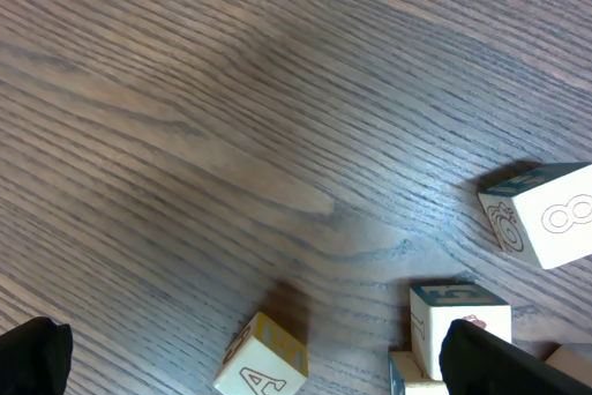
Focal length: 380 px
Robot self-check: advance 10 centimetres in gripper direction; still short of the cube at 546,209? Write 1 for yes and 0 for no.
0
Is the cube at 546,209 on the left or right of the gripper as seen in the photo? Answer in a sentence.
In this image, the cube at 546,209 sits on the gripper's right.
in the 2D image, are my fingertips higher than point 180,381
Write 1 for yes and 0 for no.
1.
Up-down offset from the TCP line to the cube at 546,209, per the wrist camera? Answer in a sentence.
In the end effector's frame, the cube at 546,209's up/down displacement from the approach line is 1.2 centimetres up.
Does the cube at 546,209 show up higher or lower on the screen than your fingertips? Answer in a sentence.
The cube at 546,209 is higher in the frame.
